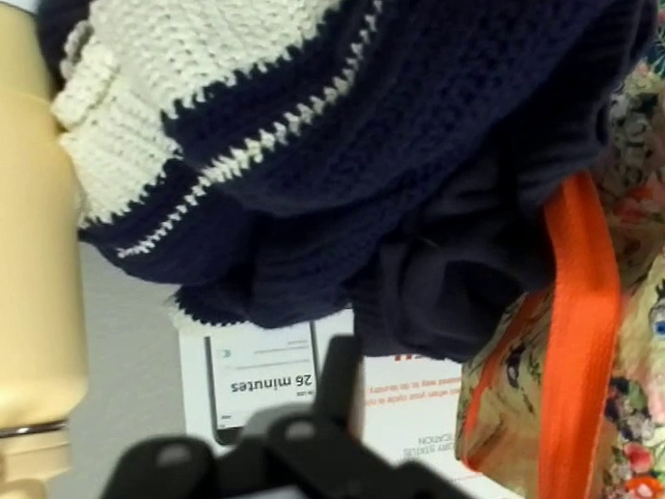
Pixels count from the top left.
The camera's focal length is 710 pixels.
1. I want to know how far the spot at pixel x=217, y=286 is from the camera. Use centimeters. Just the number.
54.0
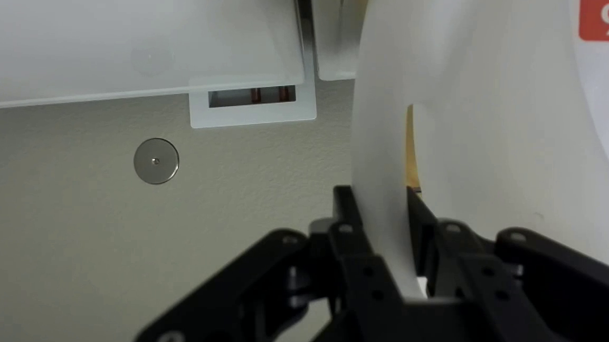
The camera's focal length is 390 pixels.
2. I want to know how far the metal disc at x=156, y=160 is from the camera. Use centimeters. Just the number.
81.5
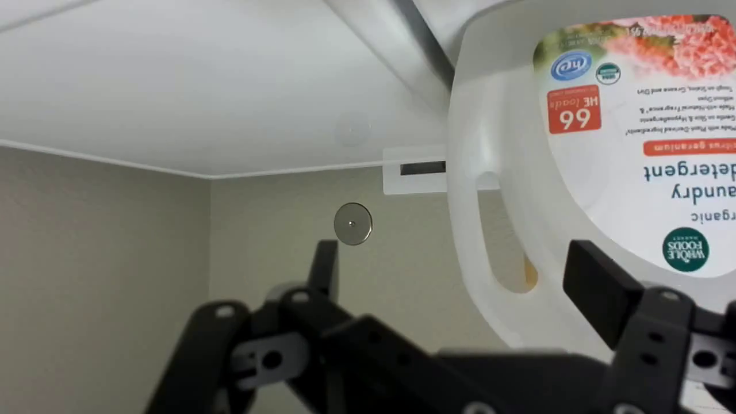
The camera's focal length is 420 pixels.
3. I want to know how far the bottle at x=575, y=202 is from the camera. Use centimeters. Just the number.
23.6
